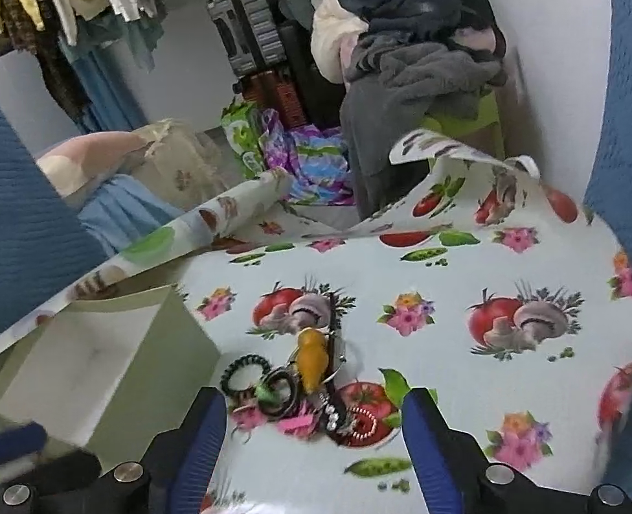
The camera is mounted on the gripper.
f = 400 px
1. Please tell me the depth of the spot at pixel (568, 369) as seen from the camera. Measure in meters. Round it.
0.28 meters.
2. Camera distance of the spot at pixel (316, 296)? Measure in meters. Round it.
0.45 meters.
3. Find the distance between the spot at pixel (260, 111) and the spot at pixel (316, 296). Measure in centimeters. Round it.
134 centimeters.
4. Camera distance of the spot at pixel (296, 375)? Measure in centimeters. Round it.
35 centimeters.
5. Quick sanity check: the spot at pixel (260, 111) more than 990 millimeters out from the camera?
Yes.
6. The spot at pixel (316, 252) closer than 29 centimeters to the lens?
No.
